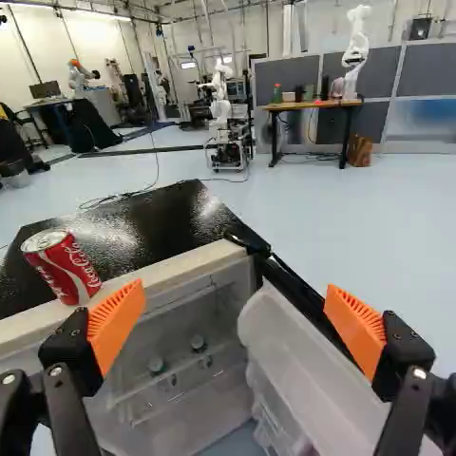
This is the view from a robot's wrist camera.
Operator: What's the span of the red can along its longest direction? Reply in plain English.
Robot: Physically, the red can is about 0.109 m in length.
Operator: How far away does the red can sit from the point where this was shot? Reply in plain English.
Robot: From the viewpoint of this photo, the red can is 0.279 m away.
